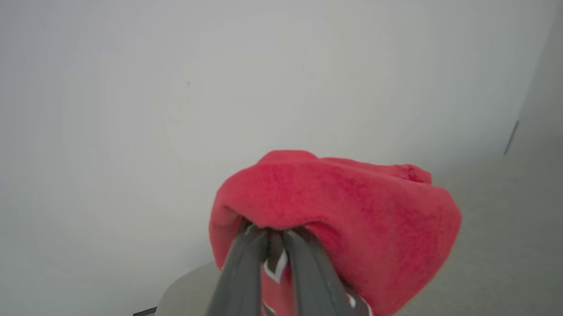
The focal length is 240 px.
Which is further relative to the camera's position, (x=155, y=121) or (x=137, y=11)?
(x=155, y=121)

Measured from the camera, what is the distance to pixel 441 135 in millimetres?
560

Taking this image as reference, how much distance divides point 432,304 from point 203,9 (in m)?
0.543

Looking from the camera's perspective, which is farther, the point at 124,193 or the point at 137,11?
the point at 124,193

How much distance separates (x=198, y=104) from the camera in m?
0.413

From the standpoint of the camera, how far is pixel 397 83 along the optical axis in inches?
18.05

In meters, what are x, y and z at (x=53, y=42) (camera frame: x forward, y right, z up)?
(0.322, -0.334, 0.170)

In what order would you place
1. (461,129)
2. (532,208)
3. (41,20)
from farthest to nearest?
1. (461,129)
2. (532,208)
3. (41,20)

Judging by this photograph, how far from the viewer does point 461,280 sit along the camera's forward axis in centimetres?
35.6

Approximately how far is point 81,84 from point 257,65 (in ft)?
0.928

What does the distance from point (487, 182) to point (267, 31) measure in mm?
532

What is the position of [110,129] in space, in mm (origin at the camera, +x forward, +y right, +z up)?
(412, -307, 51)

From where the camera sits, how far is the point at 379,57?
0.424m

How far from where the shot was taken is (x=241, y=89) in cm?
41.2

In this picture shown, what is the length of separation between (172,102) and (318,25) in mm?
274

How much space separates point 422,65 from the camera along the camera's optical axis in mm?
447

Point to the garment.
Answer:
(349, 216)

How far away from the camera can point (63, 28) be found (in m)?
0.316
